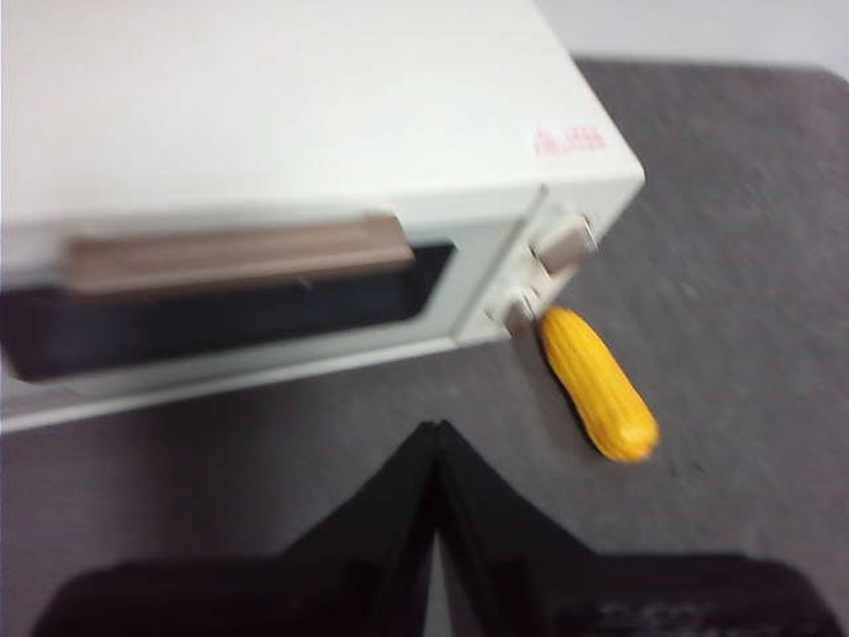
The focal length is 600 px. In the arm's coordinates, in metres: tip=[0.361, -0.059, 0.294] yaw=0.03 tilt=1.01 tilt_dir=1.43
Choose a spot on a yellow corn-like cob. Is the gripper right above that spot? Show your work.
Yellow corn-like cob: at (620, 424)
Where the gripper would land: below the picture
Gap right in the picture ≈ 0.199 m
Gap up in the picture ≈ 0.146 m
Picture right, in the arm's axes = (cos(yaw), sin(yaw)) = (cos(0.03), sin(0.03)) = (1.000, 0.030)
Picture up, in the arm's axes = (-sin(yaw), cos(yaw)) = (-0.030, 1.000)
Move = gap right · picture right + gap up · picture up = 0.199 · (1.000, 0.030) + 0.146 · (-0.030, 1.000) = (0.195, 0.152) m
New position = tip + move = (0.361, -0.059) + (0.195, 0.152) = (0.556, 0.093) m
Distance to move = √(0.195² + 0.152²) = 0.247 m
Lined up (within 0.02 m)? 0.247 ≥ 0.02, so no
